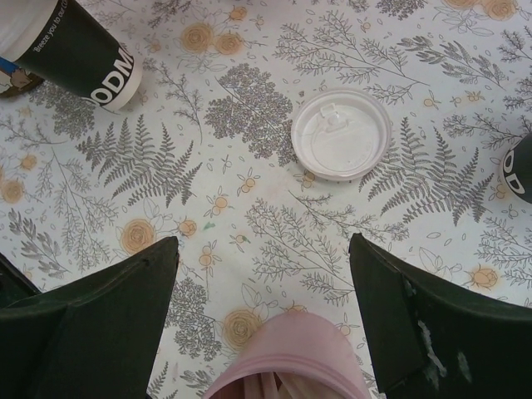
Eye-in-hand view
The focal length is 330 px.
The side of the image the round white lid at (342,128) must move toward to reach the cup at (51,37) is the left.
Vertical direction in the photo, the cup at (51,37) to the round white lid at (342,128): down.
